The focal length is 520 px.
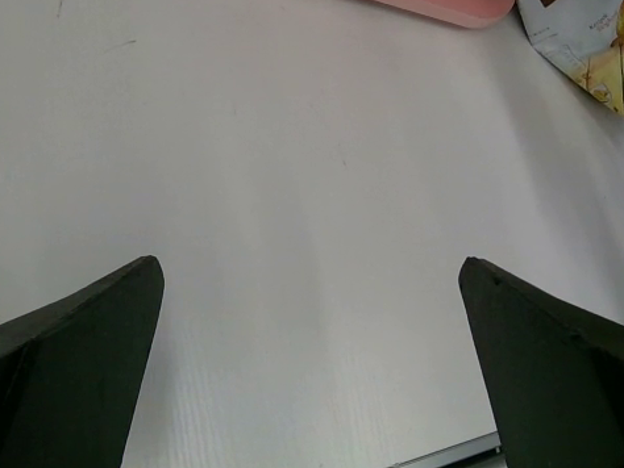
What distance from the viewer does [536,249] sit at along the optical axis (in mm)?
462

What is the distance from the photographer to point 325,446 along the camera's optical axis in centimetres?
31.8

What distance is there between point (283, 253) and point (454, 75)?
266 millimetres

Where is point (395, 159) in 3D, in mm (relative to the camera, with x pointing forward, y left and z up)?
(414, -68, 61)

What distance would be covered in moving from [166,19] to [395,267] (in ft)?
0.79

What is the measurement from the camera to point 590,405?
0.08 meters

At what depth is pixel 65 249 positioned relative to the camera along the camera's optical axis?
282mm

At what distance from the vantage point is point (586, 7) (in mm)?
519

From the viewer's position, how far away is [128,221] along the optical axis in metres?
0.30

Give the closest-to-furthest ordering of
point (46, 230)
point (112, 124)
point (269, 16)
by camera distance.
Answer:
point (46, 230) → point (112, 124) → point (269, 16)

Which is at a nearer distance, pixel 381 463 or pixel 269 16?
pixel 381 463

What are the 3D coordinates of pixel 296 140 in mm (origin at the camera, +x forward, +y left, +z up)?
(374, 11, 69)

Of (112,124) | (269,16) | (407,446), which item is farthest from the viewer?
(269,16)

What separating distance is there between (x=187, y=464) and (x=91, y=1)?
0.29 meters

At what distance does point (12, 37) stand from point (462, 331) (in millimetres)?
363

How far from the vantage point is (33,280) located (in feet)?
0.89

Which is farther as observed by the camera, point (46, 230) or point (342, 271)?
point (342, 271)

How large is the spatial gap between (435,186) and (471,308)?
0.961ft

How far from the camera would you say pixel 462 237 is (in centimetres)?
42.3

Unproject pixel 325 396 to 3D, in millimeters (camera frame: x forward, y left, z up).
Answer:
(327, -9, -102)

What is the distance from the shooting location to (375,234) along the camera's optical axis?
0.38 m

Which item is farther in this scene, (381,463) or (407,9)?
(407,9)

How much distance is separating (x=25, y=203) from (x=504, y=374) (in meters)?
0.26
